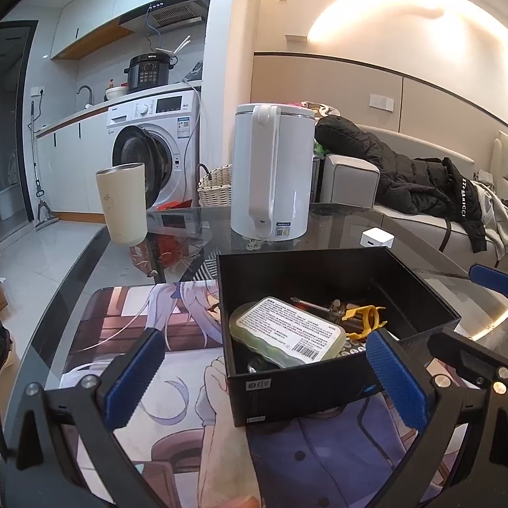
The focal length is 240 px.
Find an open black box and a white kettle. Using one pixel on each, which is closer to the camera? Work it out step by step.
Open black box: pixel (295, 391), depth ≈ 12.1 cm
White kettle: pixel (272, 172), depth ≈ 29.5 cm
Depths: 12.1 < 29.5
Closer: open black box
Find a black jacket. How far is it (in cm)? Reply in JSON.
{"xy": [416, 180], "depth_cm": 97.2}
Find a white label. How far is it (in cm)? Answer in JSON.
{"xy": [287, 332], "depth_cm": 16.9}
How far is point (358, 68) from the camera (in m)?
1.119
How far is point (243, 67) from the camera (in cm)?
106.9
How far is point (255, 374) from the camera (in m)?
0.104
